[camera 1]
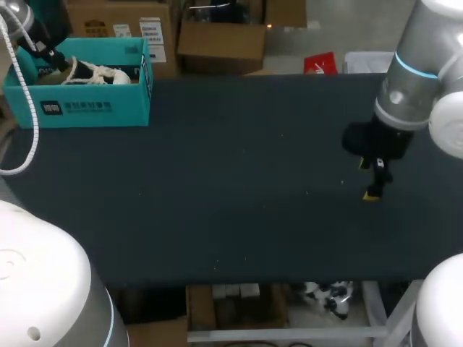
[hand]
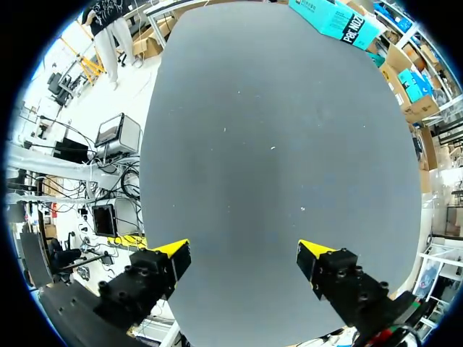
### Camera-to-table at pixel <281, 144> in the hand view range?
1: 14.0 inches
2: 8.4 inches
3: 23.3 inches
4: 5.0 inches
2

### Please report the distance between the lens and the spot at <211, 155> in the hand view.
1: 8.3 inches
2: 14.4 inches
1

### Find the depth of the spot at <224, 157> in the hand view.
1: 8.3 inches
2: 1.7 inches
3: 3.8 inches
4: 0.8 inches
1

